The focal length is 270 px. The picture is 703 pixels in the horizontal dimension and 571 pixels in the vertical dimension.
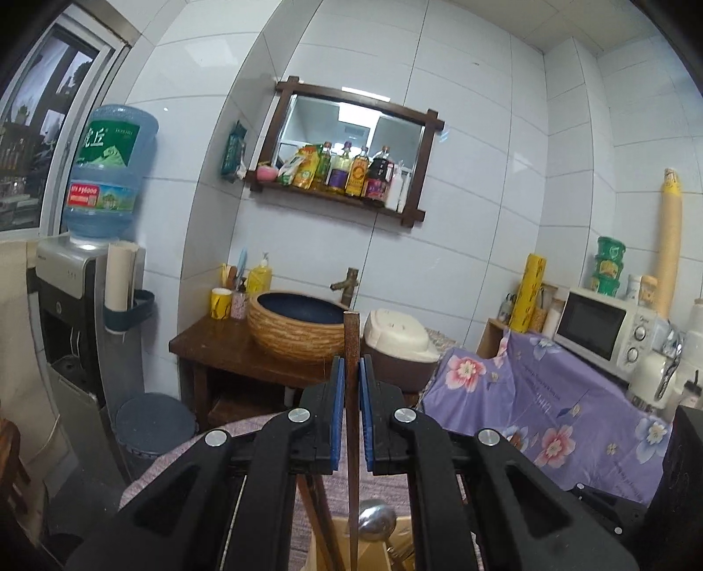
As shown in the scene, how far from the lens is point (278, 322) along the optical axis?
2.391 ft

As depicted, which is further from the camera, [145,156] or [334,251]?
[334,251]

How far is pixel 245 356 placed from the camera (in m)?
0.75

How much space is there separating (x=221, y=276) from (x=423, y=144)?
1.04 meters

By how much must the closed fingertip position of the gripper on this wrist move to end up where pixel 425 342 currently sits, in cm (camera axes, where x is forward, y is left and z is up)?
(60.4, -20.6, -10.0)

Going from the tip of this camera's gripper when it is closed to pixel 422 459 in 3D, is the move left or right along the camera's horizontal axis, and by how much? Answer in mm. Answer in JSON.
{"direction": "right", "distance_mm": 19}

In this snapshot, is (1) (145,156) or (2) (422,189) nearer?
(1) (145,156)

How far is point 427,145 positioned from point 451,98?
13.83 inches

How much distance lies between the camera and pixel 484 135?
1.06 m

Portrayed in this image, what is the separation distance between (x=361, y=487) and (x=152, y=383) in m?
0.85

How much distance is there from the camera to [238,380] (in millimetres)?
1023

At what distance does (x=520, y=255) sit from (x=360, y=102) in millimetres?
1082

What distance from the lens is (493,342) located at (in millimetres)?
1191

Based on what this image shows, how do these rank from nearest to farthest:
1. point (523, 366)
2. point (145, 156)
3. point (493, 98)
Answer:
point (145, 156), point (523, 366), point (493, 98)

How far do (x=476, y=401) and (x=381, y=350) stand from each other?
367 mm

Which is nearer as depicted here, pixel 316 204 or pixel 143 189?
pixel 143 189

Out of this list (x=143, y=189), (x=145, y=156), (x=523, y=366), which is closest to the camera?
(x=145, y=156)

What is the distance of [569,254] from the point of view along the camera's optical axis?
945 millimetres

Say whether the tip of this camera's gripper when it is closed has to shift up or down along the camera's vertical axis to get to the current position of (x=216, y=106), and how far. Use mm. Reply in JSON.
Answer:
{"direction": "up", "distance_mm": 611}

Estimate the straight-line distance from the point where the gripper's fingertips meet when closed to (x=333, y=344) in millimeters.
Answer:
667

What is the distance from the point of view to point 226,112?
64.1 centimetres

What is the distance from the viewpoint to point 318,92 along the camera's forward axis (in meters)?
0.93

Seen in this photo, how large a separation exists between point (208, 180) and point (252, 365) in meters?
0.58

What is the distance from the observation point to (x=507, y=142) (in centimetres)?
106.9

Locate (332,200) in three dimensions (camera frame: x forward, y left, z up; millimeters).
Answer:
(1059, 80, 387)

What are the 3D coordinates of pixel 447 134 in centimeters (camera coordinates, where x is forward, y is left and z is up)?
(104.9, -45.0, 75.6)

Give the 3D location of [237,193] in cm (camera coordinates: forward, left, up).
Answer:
(98.2, 47.4, 41.5)
